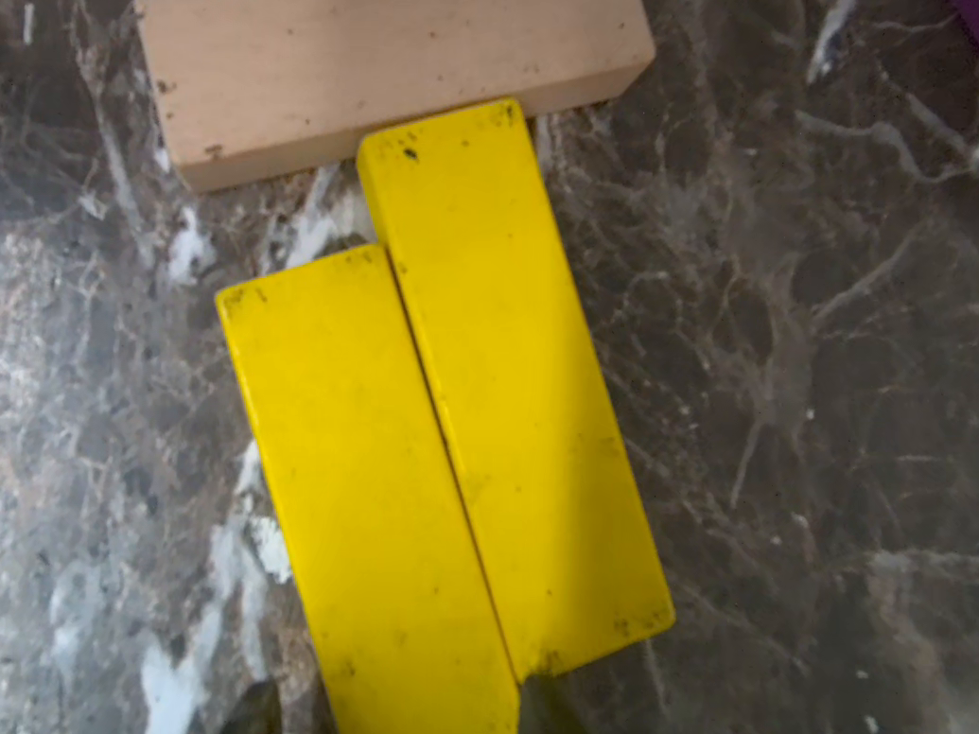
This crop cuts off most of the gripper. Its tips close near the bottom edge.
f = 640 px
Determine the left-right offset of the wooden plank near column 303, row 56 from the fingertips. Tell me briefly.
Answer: About 1.7cm to the left, I think.
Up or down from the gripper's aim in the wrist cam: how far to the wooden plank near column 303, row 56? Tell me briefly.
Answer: 8.1cm up.
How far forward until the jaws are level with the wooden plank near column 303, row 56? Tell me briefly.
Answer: Around 5.5cm forward.
